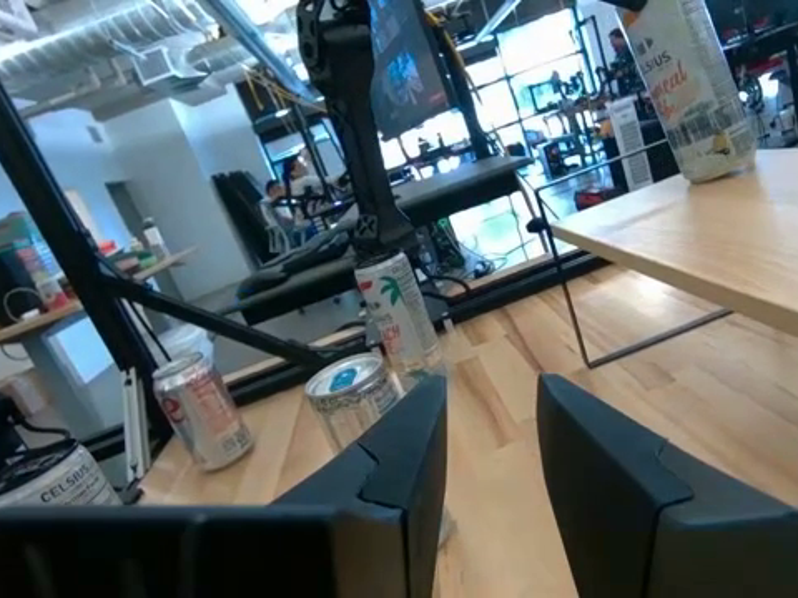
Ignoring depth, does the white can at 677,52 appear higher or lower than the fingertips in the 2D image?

higher

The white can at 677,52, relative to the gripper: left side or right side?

right

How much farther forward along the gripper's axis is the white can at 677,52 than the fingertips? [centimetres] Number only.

34.3

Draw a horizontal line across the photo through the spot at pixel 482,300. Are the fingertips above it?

no

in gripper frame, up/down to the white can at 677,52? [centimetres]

9.0 up

